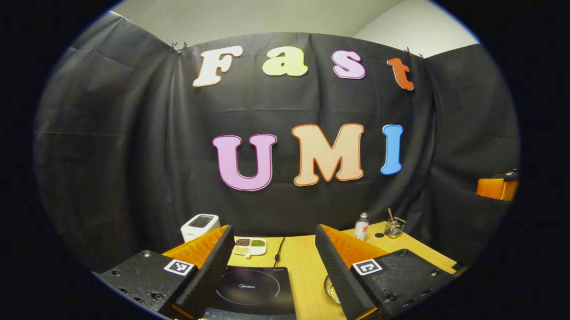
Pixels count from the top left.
Prompt: Which object has the greater depth, the surface at x=373, y=243 or the surface at x=274, y=33?
Response: The surface at x=274, y=33

Prompt: Need depth of the surface at x=145, y=101 from the camera. I need it in millimetres. No need to be exact.
Response: 548mm

Prompt: What's the depth of the surface at x=389, y=50 in this frame? I need it in millimetres. No need to be exact.
Response: 690mm

Prompt: Camera distance of the surface at x=260, y=62? I need it in millimetres. No need to be exact.
Response: 713mm

Prompt: Estimate the distance from the camera to the surface at x=372, y=162. I need it in millimetres. No need to be exact.
Response: 737mm

